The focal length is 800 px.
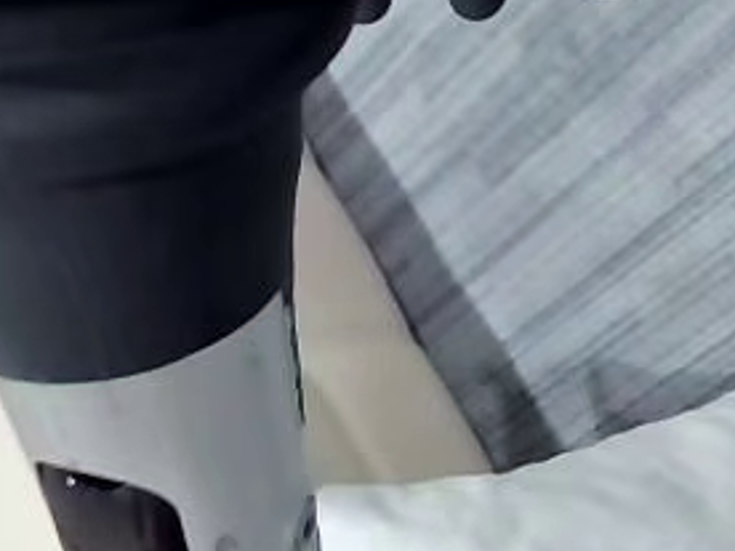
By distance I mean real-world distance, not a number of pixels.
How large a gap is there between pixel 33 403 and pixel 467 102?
689mm

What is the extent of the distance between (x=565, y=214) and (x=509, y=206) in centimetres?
5.2

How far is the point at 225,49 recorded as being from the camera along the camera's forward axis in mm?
57

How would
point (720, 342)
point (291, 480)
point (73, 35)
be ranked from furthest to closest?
point (720, 342), point (291, 480), point (73, 35)

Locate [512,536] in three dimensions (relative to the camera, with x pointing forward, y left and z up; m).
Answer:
(0.383, -0.067, -0.118)

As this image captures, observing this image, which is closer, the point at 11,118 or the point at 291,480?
the point at 11,118

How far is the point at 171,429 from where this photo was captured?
72mm

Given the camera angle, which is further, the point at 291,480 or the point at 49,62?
the point at 291,480

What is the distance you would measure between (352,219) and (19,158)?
0.744 metres

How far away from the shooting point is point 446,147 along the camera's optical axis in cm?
73.9

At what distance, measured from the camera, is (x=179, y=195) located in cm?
6.2

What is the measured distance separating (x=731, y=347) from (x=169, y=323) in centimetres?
58.8

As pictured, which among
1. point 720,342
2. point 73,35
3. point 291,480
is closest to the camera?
point 73,35

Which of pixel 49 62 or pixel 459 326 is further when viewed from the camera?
pixel 459 326

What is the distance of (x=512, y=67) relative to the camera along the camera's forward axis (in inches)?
27.56

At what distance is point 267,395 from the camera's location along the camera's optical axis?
7.8 centimetres

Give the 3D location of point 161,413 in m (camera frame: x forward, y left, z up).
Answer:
(0.071, 0.018, -0.012)

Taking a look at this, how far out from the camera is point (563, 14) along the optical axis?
0.672 m

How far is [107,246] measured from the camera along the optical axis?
0.203 ft

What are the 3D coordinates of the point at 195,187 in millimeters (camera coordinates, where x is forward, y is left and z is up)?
(63, 13, 7)

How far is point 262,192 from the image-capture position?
68 millimetres

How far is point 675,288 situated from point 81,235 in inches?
23.83

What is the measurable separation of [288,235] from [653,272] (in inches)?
23.28
